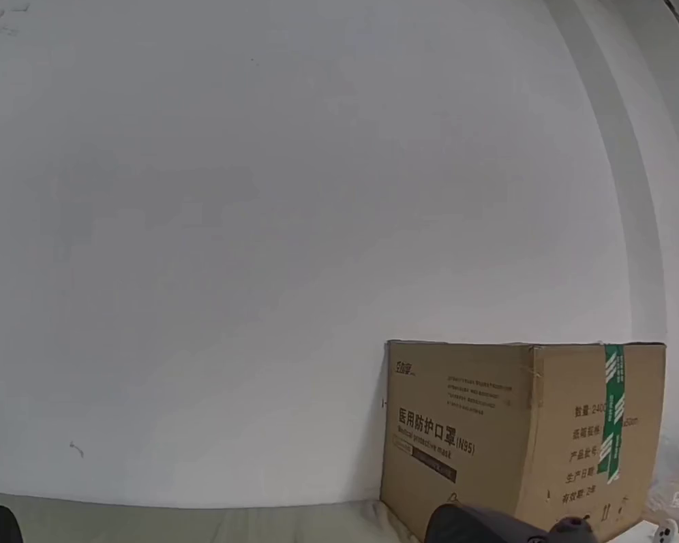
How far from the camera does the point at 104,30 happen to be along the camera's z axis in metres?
1.07

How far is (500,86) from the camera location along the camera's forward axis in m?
1.53

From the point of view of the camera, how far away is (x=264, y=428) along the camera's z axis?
1018 millimetres

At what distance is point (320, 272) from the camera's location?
1147 millimetres

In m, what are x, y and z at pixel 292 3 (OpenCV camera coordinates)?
(-0.102, -1.051, 1.303)

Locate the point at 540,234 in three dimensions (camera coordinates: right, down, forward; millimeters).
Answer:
(810, -166, 1453)

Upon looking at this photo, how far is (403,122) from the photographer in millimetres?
1331

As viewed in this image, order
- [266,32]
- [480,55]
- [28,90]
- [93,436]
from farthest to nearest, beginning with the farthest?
[480,55] → [266,32] → [28,90] → [93,436]

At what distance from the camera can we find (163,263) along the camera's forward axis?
1.00 m

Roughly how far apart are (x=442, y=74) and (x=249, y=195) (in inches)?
37.36

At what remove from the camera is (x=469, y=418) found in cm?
75.1

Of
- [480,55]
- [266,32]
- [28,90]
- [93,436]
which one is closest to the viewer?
[93,436]

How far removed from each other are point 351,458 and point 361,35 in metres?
1.49

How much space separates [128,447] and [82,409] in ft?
0.57

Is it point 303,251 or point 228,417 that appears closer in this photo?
point 228,417

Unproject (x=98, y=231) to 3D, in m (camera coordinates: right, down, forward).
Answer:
(-0.675, -0.135, 0.957)

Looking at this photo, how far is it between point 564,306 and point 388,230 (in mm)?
828

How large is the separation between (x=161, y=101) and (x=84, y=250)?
0.54 metres

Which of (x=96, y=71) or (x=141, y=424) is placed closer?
(x=141, y=424)

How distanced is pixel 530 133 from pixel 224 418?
1622 millimetres

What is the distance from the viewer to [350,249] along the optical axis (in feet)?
3.90

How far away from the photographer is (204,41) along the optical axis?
3.838 ft
